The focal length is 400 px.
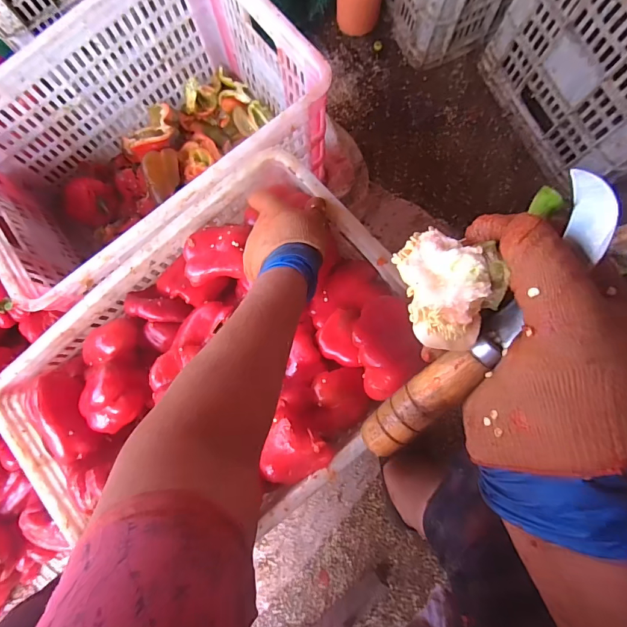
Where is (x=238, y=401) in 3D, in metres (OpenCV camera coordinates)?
(-0.055, 0.061, 0.276)

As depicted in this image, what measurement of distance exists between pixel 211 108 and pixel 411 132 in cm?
40.5

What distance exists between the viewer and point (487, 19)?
30.35 inches

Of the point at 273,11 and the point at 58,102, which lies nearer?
the point at 273,11

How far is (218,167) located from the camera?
50.5 centimetres

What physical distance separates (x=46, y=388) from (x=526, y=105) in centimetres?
89.7

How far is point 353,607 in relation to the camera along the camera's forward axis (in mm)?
680

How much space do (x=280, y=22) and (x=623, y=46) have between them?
45.1 cm

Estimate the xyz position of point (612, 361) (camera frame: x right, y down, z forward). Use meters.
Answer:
(0.118, 0.019, 0.177)

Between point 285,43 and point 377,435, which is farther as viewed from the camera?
point 285,43

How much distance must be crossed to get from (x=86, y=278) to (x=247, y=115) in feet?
1.57

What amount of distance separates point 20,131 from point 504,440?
80.6 cm

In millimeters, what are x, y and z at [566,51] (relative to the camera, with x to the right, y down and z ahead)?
(373, -395, 640)

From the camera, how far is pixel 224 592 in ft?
0.63

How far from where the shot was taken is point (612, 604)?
200mm

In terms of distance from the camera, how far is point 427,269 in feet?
0.69

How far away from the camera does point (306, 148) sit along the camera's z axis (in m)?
0.61

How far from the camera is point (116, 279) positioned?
48.7cm

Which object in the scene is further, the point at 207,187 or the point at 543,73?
the point at 543,73

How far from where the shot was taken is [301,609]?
708 millimetres

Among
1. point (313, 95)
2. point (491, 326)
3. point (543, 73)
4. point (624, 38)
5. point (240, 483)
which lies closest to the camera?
point (491, 326)

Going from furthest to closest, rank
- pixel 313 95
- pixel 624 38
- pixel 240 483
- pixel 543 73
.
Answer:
pixel 543 73, pixel 624 38, pixel 313 95, pixel 240 483

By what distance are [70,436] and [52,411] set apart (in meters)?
0.04
